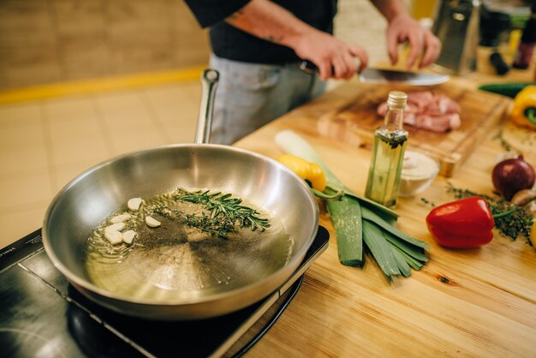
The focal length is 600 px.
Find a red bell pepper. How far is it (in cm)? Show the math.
Location: (462, 223)
Edges: (428, 227), (513, 210)
Apparent span = sqrt((513 - 428)^2 + (227 - 210)^2) = 87 px
Real span ≈ 10.5 cm
Distance = focal length * real span / apparent span = 600 * 10.5 / 87 = 72.4 cm
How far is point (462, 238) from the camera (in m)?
0.730
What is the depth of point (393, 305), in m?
0.661
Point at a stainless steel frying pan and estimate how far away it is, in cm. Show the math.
Location: (174, 257)
Edges: (43, 239), (318, 216)
Apparent span = sqrt((318 - 43)^2 + (239 - 216)^2) = 276 px
Real span ≈ 30.4 cm
Distance = focal length * real span / apparent span = 600 * 30.4 / 276 = 66.1 cm
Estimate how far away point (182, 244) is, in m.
0.659
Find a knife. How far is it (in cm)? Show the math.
Location: (389, 76)
Edges: (300, 68), (447, 80)
Apparent span = sqrt((447 - 300)^2 + (80 - 68)^2) = 147 px
Real span ≈ 26.6 cm
Distance = focal length * real span / apparent span = 600 * 26.6 / 147 = 108.6 cm
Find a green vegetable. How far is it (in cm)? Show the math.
Location: (360, 221)
Edges: (278, 134), (410, 272)
Apparent span = sqrt((410 - 278)^2 + (272 - 134)^2) = 191 px
Real span ≈ 23.6 cm
Distance = focal length * real span / apparent span = 600 * 23.6 / 191 = 74.1 cm
